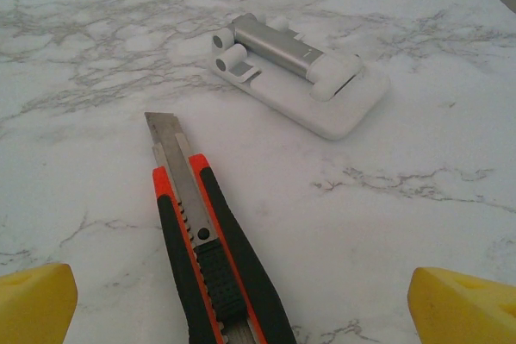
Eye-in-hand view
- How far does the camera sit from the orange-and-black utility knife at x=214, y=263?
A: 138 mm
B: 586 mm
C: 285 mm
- A
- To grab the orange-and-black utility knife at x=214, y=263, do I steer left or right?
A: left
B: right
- A
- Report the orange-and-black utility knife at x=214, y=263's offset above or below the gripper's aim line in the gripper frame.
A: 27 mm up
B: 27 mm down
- B
